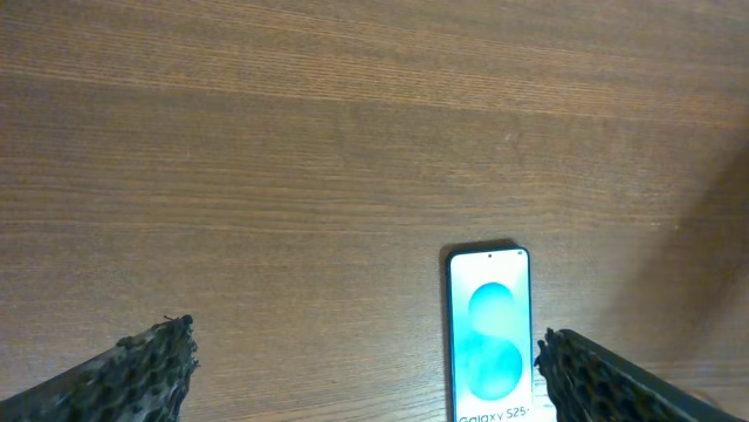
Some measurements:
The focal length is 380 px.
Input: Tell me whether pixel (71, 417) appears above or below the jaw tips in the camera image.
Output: below
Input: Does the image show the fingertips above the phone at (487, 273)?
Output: no
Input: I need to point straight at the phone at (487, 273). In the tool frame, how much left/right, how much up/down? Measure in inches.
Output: 3.7 inches to the right / 4.6 inches down
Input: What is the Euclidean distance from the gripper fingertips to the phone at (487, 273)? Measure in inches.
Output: 9.7 inches
